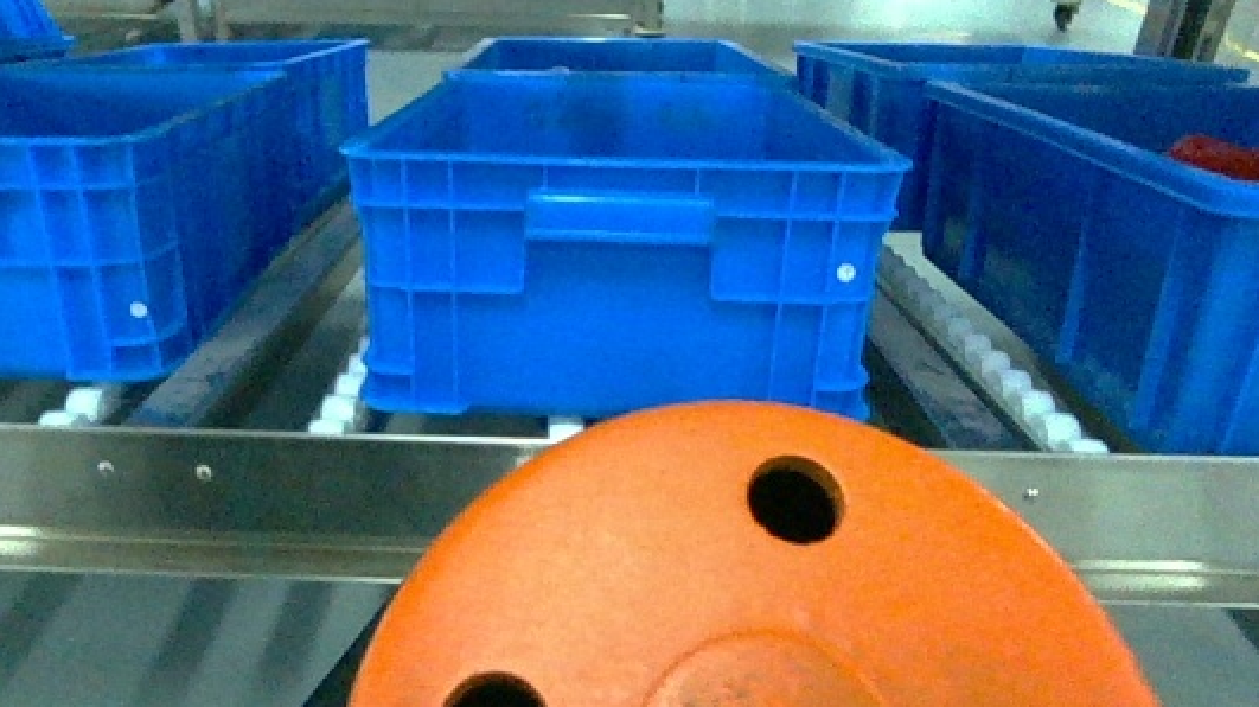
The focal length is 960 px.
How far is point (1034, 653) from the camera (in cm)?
7.4
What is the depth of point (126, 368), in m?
0.621
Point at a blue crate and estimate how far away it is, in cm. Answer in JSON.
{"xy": [593, 243], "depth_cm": 53.7}
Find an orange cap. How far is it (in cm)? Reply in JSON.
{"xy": [736, 655], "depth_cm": 7.4}
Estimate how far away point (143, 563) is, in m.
0.573
